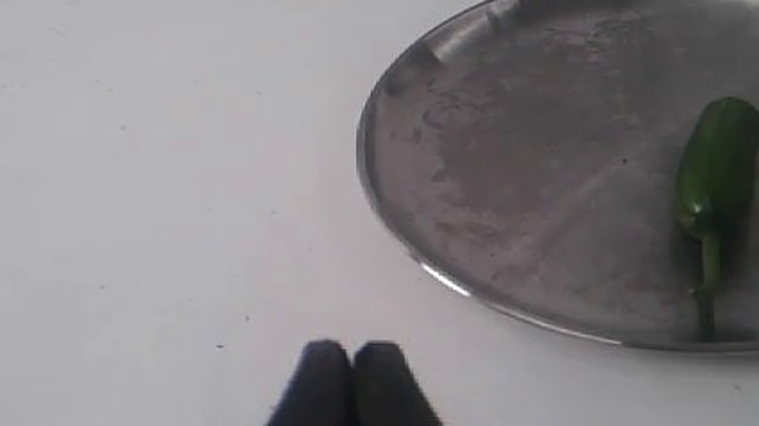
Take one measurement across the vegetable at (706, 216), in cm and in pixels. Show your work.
Actual size: about 2.3 cm
Edges: (676, 212), (743, 222)
Size in the image = sqrt((743 - 676)^2 + (222 - 212)^2) = 68 px
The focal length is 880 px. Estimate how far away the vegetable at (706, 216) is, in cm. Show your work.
Distance = focal length * actual size / size in the image = 880 * 2.3 / 68 = 29.8 cm
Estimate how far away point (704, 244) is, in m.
0.31
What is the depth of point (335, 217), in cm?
37.4
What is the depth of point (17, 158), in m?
0.45
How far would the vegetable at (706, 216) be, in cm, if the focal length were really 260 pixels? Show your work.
Distance = focal length * actual size / size in the image = 260 * 2.3 / 68 = 8.8 cm
